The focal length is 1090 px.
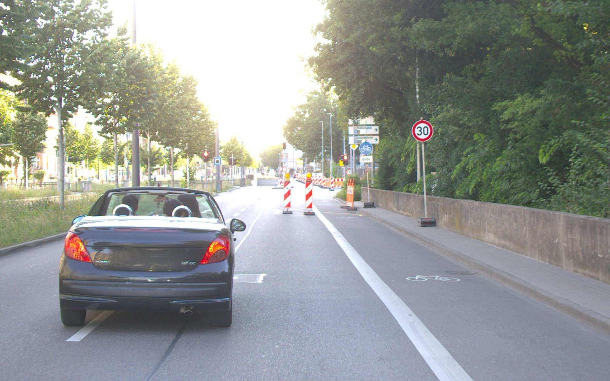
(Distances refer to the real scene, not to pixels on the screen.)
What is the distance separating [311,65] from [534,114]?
25.7 m

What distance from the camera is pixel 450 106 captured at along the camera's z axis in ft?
104

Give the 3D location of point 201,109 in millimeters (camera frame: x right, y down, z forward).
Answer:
(-5673, -4299, 60723)

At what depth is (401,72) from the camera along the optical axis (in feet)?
162

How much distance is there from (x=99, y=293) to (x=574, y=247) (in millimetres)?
8538

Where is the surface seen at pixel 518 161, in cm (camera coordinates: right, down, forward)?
(457, -53, 2306)

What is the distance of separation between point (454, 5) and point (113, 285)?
2515 centimetres

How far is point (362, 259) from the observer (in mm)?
19866

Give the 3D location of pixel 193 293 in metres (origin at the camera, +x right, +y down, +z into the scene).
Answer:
(-0.99, 0.96, 9.86)

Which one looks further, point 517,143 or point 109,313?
point 517,143

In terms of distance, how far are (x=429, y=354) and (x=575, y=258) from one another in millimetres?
7264

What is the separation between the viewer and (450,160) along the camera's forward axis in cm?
3324

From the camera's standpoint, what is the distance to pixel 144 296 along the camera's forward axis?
9.76 m

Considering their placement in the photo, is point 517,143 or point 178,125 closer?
point 517,143

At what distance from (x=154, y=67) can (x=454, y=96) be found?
13.3m

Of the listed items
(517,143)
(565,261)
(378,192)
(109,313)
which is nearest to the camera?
(109,313)

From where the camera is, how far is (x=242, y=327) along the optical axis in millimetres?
10704

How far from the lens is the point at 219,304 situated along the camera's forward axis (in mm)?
9775

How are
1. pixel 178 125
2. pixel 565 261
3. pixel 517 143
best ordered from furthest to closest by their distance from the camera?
pixel 178 125, pixel 517 143, pixel 565 261

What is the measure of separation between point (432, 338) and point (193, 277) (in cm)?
237

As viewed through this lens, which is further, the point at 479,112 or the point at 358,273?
the point at 479,112

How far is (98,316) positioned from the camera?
9765mm

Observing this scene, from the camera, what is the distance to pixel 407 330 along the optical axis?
35.7ft
